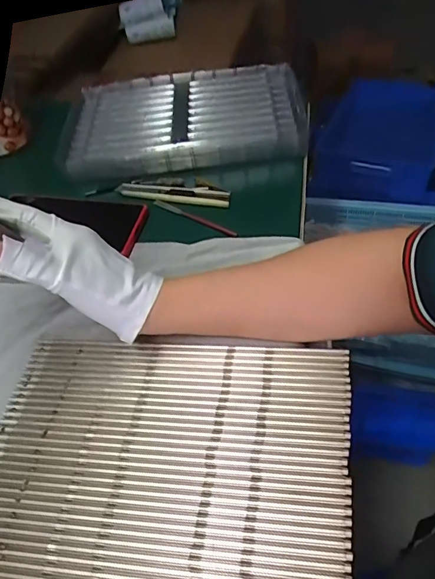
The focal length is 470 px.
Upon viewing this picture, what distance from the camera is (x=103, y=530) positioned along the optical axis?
11.55 inches

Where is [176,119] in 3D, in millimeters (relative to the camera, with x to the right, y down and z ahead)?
(-46, -192, 524)

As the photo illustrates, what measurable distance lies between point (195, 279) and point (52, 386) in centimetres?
14.0

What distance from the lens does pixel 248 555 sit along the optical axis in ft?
0.904

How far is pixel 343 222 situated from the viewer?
884 mm

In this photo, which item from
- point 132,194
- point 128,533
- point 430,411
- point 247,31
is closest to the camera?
point 128,533

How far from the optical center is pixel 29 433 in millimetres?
341

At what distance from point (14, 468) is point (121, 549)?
0.099m

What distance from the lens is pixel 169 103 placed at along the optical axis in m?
0.548

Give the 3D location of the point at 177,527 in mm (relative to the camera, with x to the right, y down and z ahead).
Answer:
(-25, 149, 290)

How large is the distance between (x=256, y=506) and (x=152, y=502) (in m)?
0.067

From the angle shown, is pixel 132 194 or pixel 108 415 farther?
pixel 132 194

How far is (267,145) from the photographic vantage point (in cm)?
50.3

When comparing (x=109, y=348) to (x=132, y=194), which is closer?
(x=109, y=348)

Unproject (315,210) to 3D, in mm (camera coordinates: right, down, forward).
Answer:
(185, -150, 885)

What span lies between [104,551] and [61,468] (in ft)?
0.211

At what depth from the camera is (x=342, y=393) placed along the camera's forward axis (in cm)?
33.3

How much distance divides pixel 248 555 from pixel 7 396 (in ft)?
0.706

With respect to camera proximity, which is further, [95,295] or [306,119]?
[306,119]

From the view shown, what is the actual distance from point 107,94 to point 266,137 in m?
0.237

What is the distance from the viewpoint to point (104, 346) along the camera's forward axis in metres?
0.381

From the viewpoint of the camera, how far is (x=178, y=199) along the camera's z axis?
0.489 metres

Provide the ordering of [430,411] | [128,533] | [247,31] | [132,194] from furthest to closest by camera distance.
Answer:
[247,31], [430,411], [132,194], [128,533]
